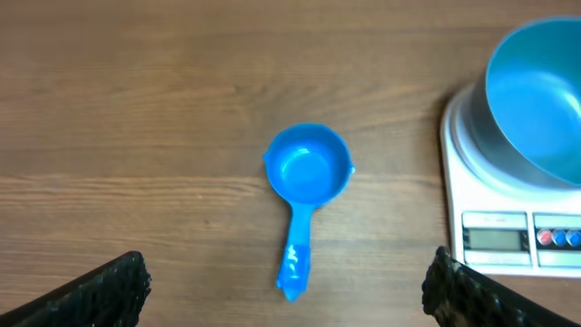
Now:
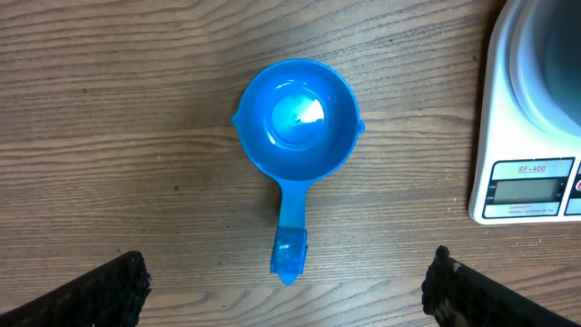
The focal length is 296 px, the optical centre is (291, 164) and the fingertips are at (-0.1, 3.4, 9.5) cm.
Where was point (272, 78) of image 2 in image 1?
[292, 135]
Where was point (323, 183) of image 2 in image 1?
[325, 227]
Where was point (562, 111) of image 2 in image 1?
[501, 171]
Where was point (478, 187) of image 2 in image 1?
[454, 234]
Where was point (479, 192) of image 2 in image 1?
[456, 238]
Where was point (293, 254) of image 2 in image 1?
[298, 270]
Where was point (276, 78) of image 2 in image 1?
[294, 137]
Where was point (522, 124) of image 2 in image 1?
[476, 183]
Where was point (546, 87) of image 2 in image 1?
[482, 154]
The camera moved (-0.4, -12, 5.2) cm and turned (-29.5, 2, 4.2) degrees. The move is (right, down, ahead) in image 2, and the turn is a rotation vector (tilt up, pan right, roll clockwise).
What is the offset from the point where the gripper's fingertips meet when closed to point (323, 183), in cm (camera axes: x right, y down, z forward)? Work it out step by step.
Match in image 1: (325, 227)
Lens distortion: small
With the camera's turn undone = (325, 227) rotated by (29.5, -2, -4.2) degrees = (314, 69)
Disparity in y = 69 − 183 = -114 px
Pixels from centre = 69 − 164 = -95 px
Depth = (focal length × move down − pixels from centre × move ahead) / disparity = (296 × (-12) − (-95) × 5.2) / (-114) = (-3552 − (-494)) / (-114) = -3058 / (-114) = 26.8 cm
Right of the camera = (x − centre x) × depth / focal length = (323 − 291) × 26.8 / 296 = 2.9 cm
Down from the camera = (y − centre y) × depth / focal length = (183 − 164) × 26.8 / 296 = 1.7 cm
Offset = (right, down, depth) − fingertips = (2.9, 1.7, 26.8) − (-0.1, 3.4, 9.5) = (3.0, -1.7, 17.3) cm
Is that point where the fingertips would close? no
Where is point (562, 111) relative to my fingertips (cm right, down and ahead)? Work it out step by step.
Match in image 1: (501, 171)
Lens distortion: small
With the camera's turn undone = (501, 171) rotated by (29.5, -2, -4.2) degrees = (509, -11)
Disparity in y = -11 − 111 = -122 px
Pixels from centre = -11 − 164 = -175 px
Depth = (focal length × move down − pixels from centre × move ahead) / disparity = (296 × (-12) − (-175) × 5.2) / (-122) = (-3552 − (-910)) / (-122) = -2642 / (-122) = 21.7 cm
Right of the camera ≈ 20.2 cm
Down from the camera ≈ -3.9 cm
Offset = (right, down, depth) − fingertips = (20.2, -3.9, 21.7) − (-0.1, 3.4, 9.5) = (20.3, -7.3, 12.2) cm
Is that point where the fingertips would close? no
